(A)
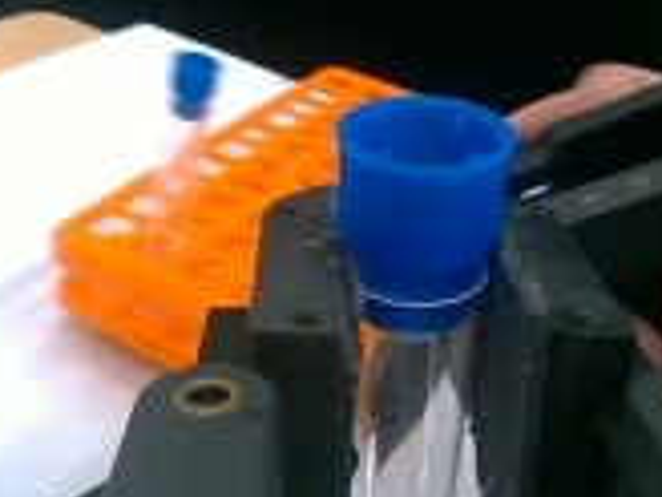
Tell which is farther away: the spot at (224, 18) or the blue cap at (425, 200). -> The spot at (224, 18)
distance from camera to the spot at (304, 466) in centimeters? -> 8.4cm
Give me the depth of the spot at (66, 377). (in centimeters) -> 33.5cm
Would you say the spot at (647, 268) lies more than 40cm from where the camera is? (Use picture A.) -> No
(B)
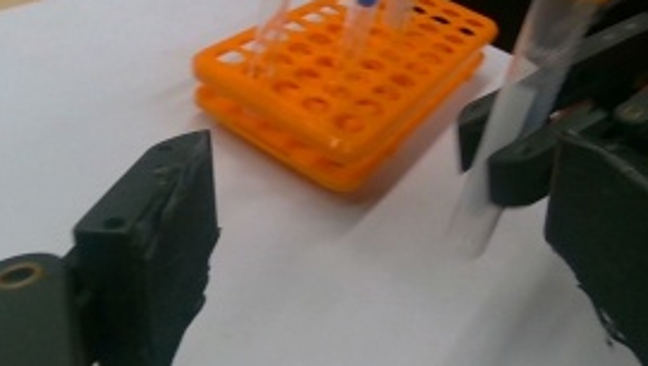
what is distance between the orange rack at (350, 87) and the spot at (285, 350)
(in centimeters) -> 16.0cm
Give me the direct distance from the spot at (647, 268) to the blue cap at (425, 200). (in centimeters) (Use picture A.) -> 10.5cm
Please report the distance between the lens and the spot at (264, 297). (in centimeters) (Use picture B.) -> 25.7cm
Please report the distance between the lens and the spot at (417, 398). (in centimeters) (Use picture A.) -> 10.1cm
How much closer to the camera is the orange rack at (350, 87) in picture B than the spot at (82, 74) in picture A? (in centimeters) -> 24.2cm
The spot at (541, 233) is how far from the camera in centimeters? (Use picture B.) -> 32.5cm
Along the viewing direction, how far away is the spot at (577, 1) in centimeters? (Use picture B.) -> 13.3cm
